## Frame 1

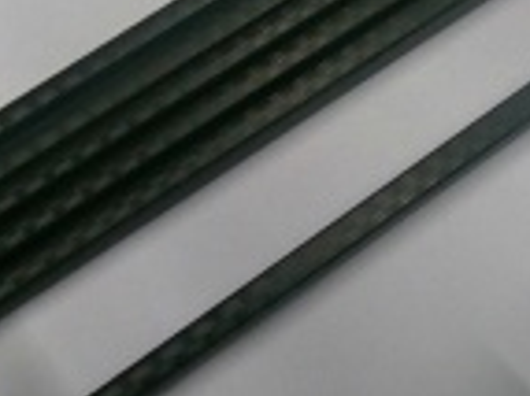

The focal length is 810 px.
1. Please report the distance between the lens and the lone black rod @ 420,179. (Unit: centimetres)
About 12.5 centimetres.
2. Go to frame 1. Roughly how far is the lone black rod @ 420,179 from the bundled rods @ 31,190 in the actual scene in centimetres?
About 5.8 centimetres.
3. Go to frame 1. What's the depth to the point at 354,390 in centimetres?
About 10.9 centimetres.
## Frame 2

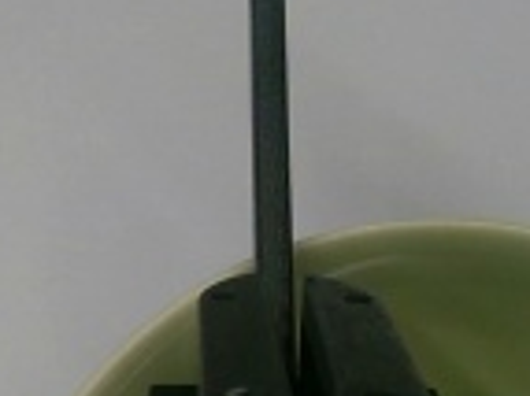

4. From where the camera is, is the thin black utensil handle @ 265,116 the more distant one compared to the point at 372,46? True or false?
False.
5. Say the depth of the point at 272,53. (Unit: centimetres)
About 12.3 centimetres.
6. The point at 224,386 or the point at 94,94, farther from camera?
The point at 94,94.
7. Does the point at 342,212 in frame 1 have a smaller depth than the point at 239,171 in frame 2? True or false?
True.
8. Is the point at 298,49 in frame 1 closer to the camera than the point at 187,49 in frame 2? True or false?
True.
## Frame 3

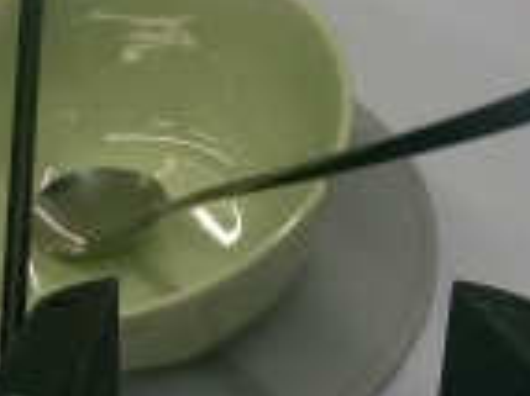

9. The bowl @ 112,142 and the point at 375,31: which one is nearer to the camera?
The bowl @ 112,142.
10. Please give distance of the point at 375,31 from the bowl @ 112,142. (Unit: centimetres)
About 11.7 centimetres.
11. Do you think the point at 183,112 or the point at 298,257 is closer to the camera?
The point at 298,257.
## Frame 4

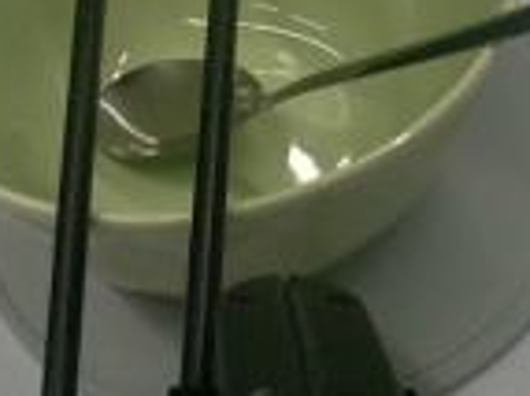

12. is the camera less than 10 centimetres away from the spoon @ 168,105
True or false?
False.
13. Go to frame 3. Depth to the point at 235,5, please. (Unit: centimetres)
About 23.2 centimetres.
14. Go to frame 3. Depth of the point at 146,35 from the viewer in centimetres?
About 24.5 centimetres.
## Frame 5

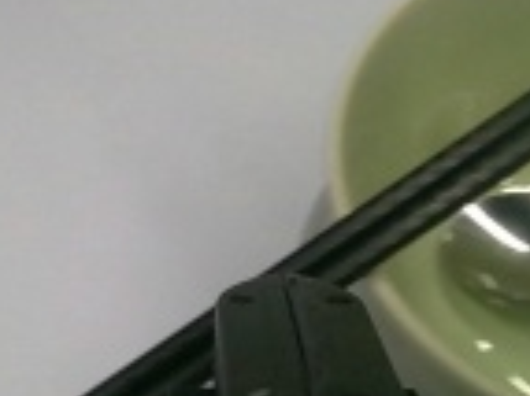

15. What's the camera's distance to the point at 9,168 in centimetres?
About 24.4 centimetres.
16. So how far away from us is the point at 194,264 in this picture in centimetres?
About 21.9 centimetres.
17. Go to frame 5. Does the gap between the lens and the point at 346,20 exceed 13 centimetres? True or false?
True.
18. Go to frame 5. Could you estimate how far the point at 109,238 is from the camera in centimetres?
About 22.6 centimetres.
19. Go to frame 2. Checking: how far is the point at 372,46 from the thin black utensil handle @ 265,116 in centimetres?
About 13.4 centimetres.
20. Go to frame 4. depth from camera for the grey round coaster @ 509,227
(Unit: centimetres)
About 19.5 centimetres.
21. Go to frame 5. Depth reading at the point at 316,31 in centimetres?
About 27.1 centimetres.
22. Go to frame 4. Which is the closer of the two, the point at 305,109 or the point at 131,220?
The point at 131,220.
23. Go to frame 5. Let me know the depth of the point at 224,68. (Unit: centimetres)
About 26.4 centimetres.
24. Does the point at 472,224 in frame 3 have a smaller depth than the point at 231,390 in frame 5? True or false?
False.
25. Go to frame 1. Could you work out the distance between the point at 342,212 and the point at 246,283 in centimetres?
About 1.9 centimetres.
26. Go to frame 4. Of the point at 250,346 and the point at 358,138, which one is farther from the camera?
The point at 358,138.
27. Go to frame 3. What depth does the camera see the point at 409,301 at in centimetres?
About 23.7 centimetres.
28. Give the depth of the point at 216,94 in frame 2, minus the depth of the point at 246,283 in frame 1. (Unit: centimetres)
12.5 centimetres.
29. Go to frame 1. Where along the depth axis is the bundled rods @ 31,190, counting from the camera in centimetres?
About 11.7 centimetres.
